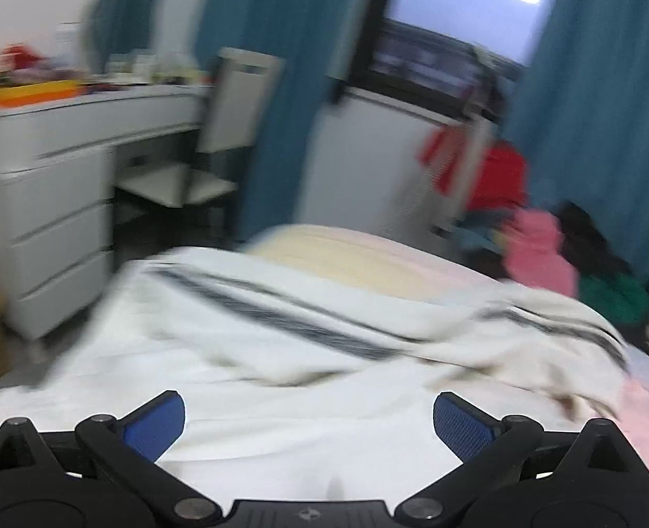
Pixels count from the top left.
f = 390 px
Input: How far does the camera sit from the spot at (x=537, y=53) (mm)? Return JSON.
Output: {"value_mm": 1272}
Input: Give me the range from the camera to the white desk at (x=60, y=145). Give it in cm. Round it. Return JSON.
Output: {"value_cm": 86}
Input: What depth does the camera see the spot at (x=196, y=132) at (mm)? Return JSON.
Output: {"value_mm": 1166}
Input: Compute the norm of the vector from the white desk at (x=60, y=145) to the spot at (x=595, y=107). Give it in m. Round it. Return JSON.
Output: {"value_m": 1.95}
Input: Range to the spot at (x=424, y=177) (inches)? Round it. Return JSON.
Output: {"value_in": 69}
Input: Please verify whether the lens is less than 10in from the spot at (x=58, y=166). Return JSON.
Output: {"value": false}
